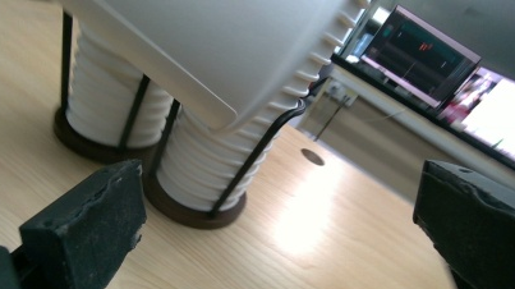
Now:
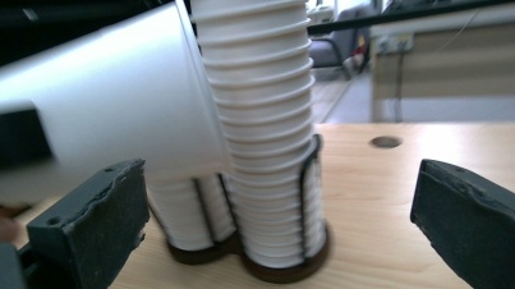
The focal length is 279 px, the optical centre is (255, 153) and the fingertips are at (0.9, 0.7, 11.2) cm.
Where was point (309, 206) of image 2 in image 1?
[250, 173]
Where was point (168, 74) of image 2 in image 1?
out of view
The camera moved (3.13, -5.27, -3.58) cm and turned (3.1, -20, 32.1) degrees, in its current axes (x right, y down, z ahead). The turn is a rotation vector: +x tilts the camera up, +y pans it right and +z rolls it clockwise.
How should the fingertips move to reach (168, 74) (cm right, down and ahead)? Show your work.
Match in image 1: out of view, so can't triangulate
Depth by eye ≈ 10.8 cm
Right of the camera = (x - centre x) × depth / focal length = (168 - 255) × 10.8 / 279 = -3.4 cm
Down from the camera = (y - centre y) × depth / focal length = (74 - 153) × 10.8 / 279 = -3.1 cm
Offset = (right, down, depth) - fingertips = (-3.4, -3.1, 10.8) - (0.9, 0.7, 11.2) = (-4.3, -3.8, -0.4) cm
Is that point where the fingertips would close? no
